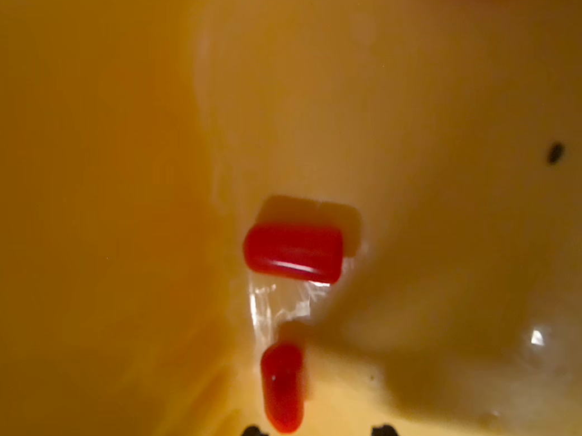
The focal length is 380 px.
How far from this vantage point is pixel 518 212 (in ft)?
0.255

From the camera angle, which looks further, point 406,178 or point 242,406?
point 242,406

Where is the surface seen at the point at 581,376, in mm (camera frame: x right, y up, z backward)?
(68, -35, -83)

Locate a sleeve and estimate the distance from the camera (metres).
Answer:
(284, 386), 0.102 metres

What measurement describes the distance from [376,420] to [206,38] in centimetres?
10.3

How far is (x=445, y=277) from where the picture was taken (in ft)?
0.287

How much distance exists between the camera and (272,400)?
104mm

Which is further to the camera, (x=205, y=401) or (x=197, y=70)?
(x=205, y=401)

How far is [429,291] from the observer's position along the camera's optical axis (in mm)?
90

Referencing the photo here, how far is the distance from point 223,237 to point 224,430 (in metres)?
0.056

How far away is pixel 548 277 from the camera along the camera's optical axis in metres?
0.079

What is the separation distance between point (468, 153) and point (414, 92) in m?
0.016

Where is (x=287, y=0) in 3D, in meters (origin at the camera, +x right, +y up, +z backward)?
(-0.001, 0.040, -0.076)

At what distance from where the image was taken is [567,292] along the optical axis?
79 mm

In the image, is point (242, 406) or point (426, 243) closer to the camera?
point (426, 243)

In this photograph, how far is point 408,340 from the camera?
0.313 feet

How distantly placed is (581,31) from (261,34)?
0.192 feet

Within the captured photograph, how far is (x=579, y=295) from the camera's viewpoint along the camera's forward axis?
0.078m
